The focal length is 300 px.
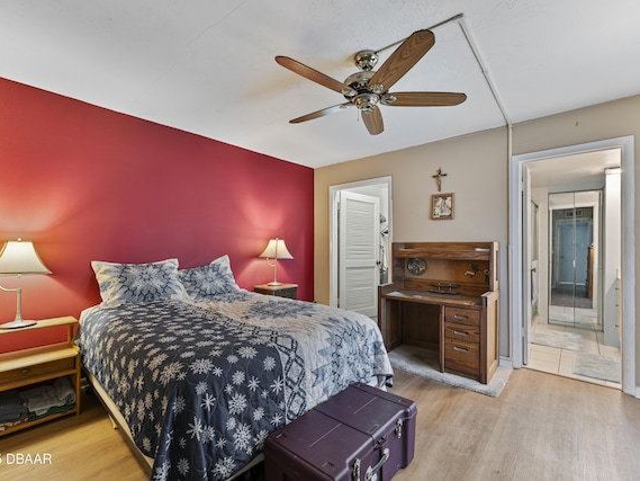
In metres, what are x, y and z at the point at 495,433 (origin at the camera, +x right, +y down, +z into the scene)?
(1.19, 1.30, 2.03)

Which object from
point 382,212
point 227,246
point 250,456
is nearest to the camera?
point 250,456

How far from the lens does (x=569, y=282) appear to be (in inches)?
181

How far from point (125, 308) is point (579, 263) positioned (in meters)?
5.85

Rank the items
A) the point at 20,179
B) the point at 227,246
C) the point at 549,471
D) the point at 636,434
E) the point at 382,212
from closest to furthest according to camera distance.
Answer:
the point at 549,471, the point at 636,434, the point at 20,179, the point at 227,246, the point at 382,212

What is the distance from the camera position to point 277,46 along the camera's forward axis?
1.94 meters

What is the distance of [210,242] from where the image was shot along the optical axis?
3.62 m

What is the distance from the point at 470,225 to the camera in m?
3.35

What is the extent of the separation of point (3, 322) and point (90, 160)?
4.81 ft

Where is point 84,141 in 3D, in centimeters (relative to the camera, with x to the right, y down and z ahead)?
(-212, -89, 271)

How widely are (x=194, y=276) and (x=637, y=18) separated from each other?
373 centimetres

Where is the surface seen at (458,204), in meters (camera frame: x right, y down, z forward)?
(1.59, -0.41, 3.44)

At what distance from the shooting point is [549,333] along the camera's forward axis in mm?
4274

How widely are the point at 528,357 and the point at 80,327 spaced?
4.35 m

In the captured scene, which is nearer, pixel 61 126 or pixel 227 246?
pixel 61 126

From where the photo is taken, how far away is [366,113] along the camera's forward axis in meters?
2.16

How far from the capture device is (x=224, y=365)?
4.67 ft

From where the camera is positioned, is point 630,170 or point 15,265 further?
point 630,170

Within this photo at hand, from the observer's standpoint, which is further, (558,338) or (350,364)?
(558,338)

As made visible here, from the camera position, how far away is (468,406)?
7.81 feet

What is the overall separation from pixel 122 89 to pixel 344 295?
3.69 metres

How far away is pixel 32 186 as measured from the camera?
2.45 metres

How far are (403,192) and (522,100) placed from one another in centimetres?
156
